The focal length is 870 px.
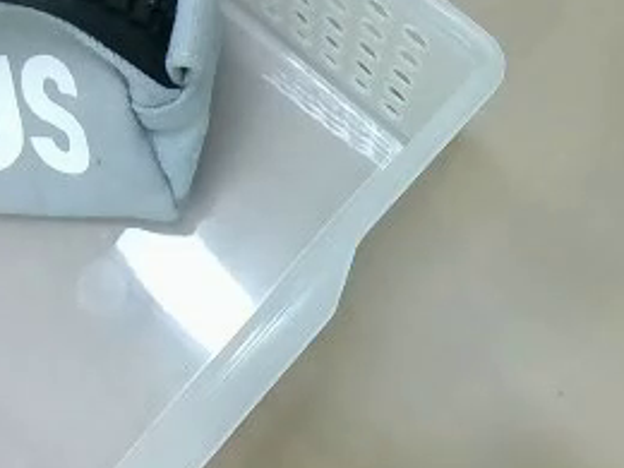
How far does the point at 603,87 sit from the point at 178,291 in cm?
15.1

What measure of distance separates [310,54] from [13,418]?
14.4 centimetres

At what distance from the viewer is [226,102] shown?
10.70 inches

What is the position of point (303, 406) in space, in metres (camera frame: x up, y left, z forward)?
(-0.051, 0.003, 0.257)

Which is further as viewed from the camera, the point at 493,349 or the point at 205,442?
the point at 493,349

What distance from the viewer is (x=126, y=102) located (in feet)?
0.719

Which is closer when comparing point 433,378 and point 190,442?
point 190,442

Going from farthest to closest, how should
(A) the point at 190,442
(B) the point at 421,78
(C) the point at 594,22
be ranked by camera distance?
(C) the point at 594,22, (B) the point at 421,78, (A) the point at 190,442

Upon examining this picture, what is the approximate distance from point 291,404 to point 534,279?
8.3 cm

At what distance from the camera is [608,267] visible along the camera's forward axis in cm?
26.2

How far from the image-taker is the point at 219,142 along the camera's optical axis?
270 millimetres

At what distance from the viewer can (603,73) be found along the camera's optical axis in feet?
0.899

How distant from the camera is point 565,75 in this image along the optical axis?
10.78 inches

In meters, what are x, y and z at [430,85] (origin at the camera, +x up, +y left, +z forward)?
(0.039, -0.030, 0.223)

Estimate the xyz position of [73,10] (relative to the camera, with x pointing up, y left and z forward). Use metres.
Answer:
(0.050, 0.055, 0.191)

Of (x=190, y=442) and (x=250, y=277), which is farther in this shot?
(x=250, y=277)

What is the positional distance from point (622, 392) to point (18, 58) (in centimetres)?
20.0

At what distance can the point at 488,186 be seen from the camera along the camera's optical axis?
0.268 meters

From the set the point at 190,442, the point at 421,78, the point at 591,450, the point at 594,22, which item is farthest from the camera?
the point at 594,22

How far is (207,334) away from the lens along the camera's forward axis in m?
0.260

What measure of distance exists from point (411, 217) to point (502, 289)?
3.6 centimetres

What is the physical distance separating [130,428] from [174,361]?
0.024 meters

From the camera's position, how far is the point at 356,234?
19.2cm
